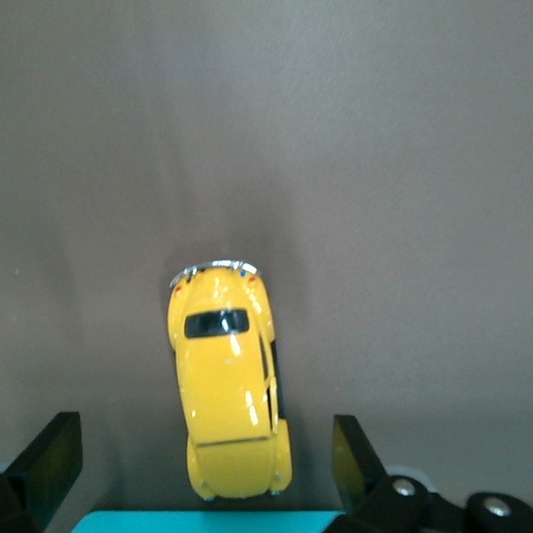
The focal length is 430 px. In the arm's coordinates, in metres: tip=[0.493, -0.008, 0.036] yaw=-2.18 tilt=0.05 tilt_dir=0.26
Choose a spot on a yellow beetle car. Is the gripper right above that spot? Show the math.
Yellow beetle car: pixel (220, 321)
Spot straight below the gripper: (214, 408)
Offset right in the image ≈ 0.003 m
Offset up in the image ≈ 0.036 m
Image right, in the arm's axes = (cos(yaw), sin(yaw)) = (cos(-2.18), sin(-2.18)) = (-0.572, -0.820)
Image up, in the arm's axes = (-sin(yaw), cos(yaw)) = (0.820, -0.572)
Move = offset right × image right + offset up × image up = 0.003 × (-0.572, -0.820) + 0.036 × (0.820, -0.572) = (0.028, -0.023) m
Target = tip + move = (0.493, -0.008) + (0.028, -0.023) = (0.521, -0.031) m
Length of the move = √(0.028² + (-0.023)²) = 0.036 m
Lined up (within 0.02 m)? 0.036 ≥ 0.02, so no
